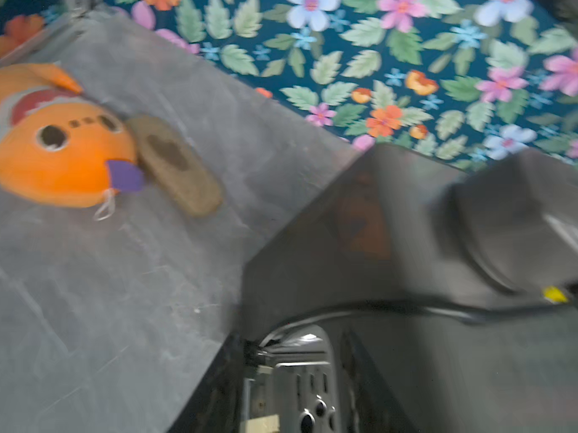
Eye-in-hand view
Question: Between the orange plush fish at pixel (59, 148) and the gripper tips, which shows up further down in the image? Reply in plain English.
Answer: In the image, the gripper tips appear further down.

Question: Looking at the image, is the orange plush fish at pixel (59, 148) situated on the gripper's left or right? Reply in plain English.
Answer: The orange plush fish at pixel (59, 148) lies to the gripper's left.

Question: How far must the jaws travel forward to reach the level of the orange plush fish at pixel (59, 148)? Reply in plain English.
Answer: In the pointing direction, the distance still to close between the jaws and the orange plush fish at pixel (59, 148) is 18.2 centimetres.

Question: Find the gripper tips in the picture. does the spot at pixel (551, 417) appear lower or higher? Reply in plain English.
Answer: In the picture, the spot at pixel (551, 417) appears lower than the gripper tips.

